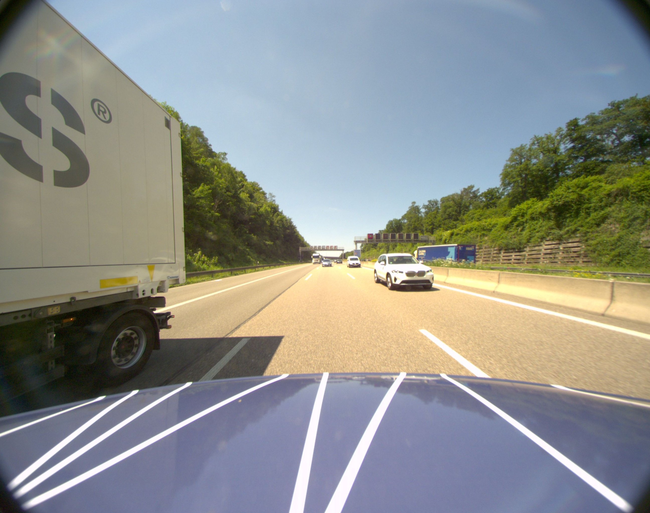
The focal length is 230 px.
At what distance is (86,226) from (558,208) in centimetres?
4292

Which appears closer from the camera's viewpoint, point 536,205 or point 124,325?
point 124,325

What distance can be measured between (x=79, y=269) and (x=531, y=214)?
150 ft

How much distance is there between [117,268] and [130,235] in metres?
0.49

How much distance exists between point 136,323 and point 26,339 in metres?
1.26

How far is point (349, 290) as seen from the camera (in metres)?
11.1

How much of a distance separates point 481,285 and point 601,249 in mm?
27618

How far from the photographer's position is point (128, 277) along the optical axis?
2967 millimetres

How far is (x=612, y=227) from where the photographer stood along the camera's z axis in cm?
2433

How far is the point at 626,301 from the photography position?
4.92 meters

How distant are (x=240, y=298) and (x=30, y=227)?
27.1 feet

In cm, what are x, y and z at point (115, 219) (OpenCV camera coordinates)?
(-260, -49, 282)

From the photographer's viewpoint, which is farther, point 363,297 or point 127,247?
point 363,297

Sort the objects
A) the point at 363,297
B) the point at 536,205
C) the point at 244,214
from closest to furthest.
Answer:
the point at 363,297, the point at 536,205, the point at 244,214

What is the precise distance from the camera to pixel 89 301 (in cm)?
248

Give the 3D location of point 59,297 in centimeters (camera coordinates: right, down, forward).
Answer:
(-258, 37, 221)

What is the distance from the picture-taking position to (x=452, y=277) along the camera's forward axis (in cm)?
1180

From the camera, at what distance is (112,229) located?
109 inches

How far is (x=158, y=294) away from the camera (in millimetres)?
3490

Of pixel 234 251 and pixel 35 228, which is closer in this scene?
pixel 35 228

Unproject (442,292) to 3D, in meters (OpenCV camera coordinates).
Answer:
(5.00, 1.45, 9.82)

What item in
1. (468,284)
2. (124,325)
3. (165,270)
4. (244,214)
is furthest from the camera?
(244,214)

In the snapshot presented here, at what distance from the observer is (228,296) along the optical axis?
34.5ft
